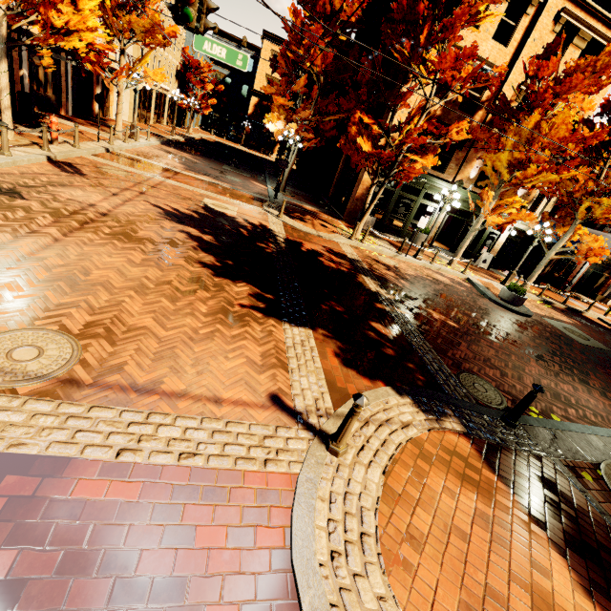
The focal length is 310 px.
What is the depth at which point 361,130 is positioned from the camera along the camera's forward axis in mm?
14258

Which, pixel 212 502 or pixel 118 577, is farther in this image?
pixel 212 502

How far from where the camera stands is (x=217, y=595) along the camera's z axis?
2.29 meters

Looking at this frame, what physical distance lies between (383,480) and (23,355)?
14.5 feet

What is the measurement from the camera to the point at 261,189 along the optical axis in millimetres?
19078

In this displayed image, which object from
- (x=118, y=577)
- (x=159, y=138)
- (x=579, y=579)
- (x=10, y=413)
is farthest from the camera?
(x=159, y=138)

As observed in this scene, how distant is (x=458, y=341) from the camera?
8.23 metres

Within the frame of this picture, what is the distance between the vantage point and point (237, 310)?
19.3 feet

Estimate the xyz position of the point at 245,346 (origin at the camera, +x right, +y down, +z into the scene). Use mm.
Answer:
(-981, 667, 5023)

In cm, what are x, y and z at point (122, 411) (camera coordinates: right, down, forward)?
(-198, 115, 331)

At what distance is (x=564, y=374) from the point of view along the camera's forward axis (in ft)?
28.5

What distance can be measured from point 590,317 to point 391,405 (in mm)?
20623

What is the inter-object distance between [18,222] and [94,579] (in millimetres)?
6704

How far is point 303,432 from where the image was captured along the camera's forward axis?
12.7 feet

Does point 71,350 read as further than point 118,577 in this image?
Yes

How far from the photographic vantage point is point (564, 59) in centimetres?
1557

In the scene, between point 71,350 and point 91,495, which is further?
point 71,350

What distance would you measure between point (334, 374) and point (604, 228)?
28423mm

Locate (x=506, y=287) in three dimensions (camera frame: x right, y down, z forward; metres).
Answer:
(8.99, -0.79, 13.66)

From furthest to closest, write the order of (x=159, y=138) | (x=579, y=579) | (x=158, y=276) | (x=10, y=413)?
(x=159, y=138), (x=158, y=276), (x=579, y=579), (x=10, y=413)

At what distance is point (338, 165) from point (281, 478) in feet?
76.7

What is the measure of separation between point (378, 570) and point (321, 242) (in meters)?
11.0

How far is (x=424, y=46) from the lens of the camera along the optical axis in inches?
425
